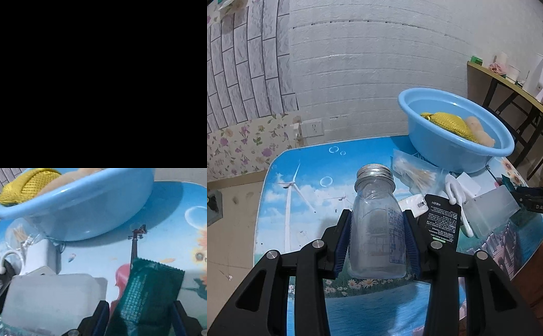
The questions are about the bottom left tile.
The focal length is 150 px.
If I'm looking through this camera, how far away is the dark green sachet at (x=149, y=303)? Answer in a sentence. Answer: The distance from the camera to the dark green sachet at (x=149, y=303) is 12.5 cm.
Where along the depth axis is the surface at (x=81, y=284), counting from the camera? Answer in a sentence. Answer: By my estimate, the surface at (x=81, y=284) is 13.0 cm from the camera.
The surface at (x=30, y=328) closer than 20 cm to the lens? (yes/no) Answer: yes
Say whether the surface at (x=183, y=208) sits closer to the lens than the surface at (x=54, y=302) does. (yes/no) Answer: no
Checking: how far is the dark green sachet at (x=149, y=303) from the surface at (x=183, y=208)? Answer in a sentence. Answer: In the real scene, the dark green sachet at (x=149, y=303) and the surface at (x=183, y=208) are separated by 14.2 cm, point to point.
